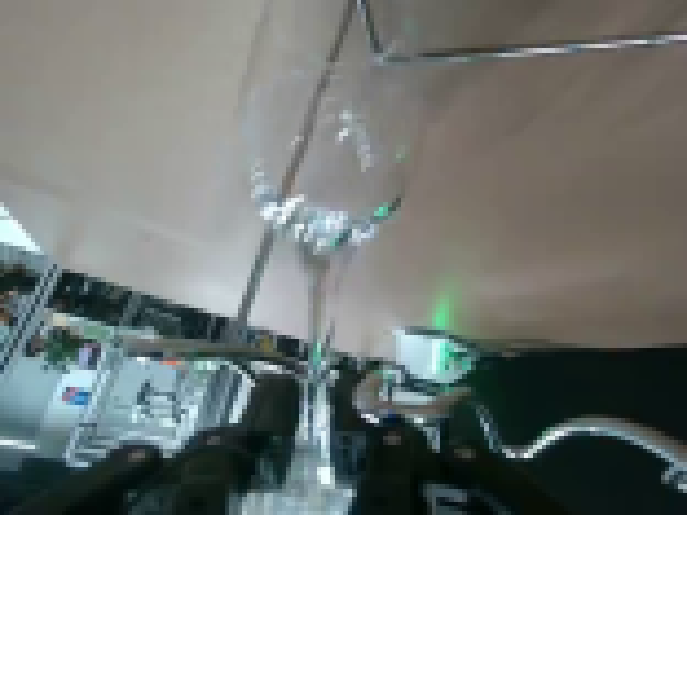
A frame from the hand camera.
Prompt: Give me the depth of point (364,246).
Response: 63.4 centimetres

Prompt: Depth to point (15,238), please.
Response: 113.0 centimetres

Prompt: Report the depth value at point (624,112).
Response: 29.9 centimetres

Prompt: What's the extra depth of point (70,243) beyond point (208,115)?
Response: 59.4 centimetres

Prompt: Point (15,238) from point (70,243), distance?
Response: 26.0 centimetres

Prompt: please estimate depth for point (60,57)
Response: 38.2 centimetres

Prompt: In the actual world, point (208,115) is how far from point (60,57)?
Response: 13.8 centimetres

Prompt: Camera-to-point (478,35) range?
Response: 27.0 centimetres

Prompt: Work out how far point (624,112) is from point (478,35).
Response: 12.5 centimetres

